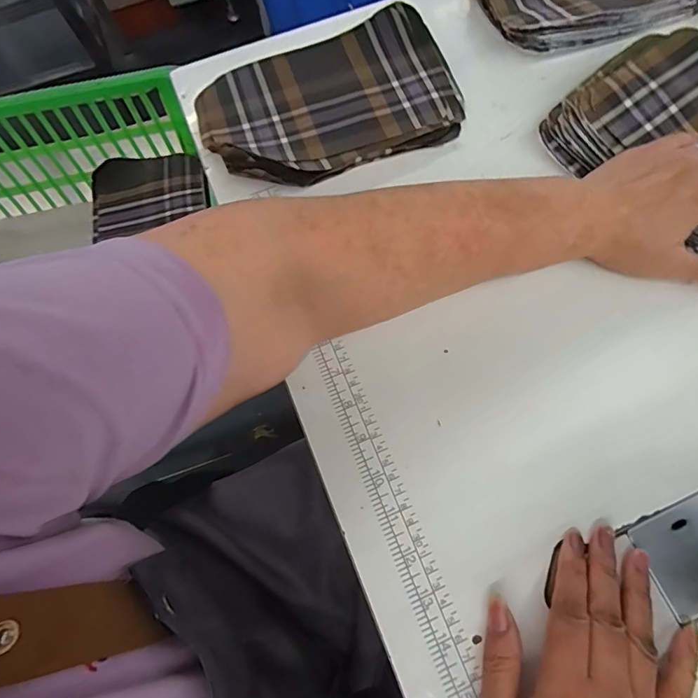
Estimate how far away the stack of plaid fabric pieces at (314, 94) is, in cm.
39.1
